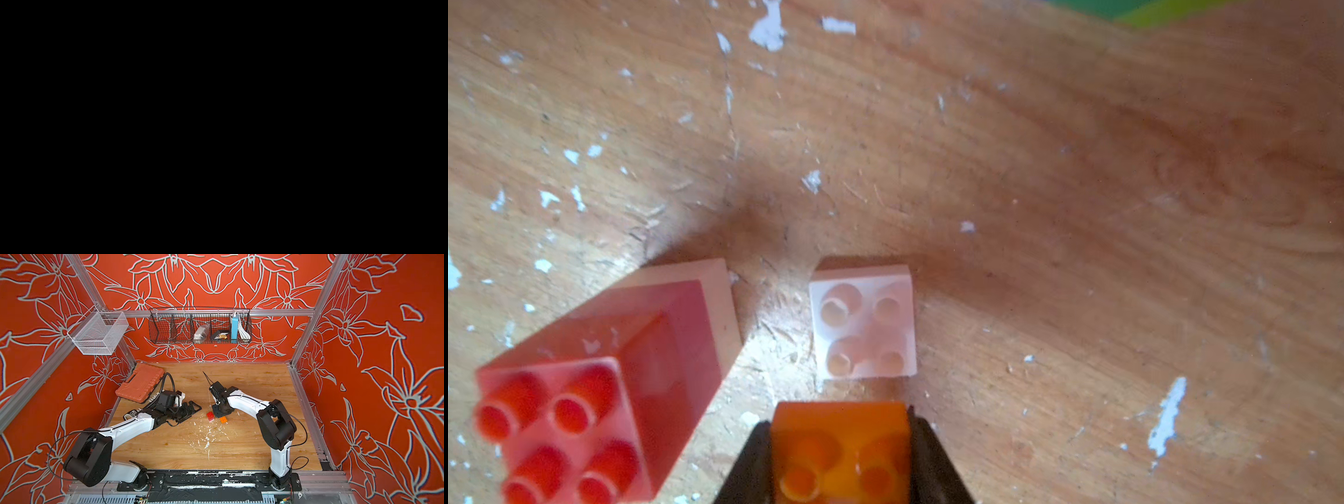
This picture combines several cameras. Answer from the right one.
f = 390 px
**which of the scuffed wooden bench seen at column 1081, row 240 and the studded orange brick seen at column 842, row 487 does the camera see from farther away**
the scuffed wooden bench

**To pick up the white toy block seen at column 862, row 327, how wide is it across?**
3.2 cm

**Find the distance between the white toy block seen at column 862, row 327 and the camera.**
12.7 cm

